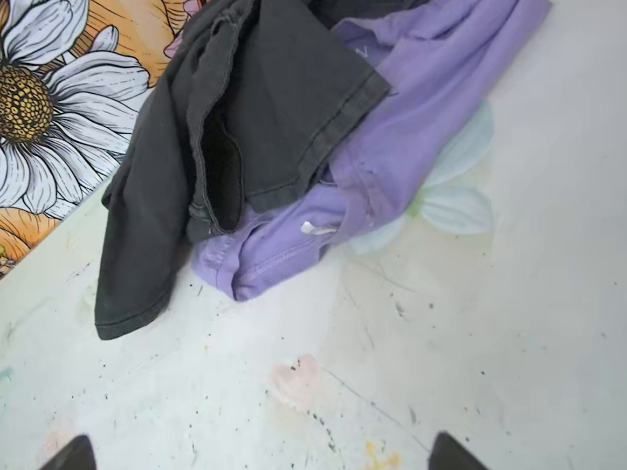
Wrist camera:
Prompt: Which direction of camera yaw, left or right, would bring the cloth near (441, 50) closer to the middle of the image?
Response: Right.

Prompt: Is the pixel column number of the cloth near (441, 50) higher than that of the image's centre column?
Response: Yes.

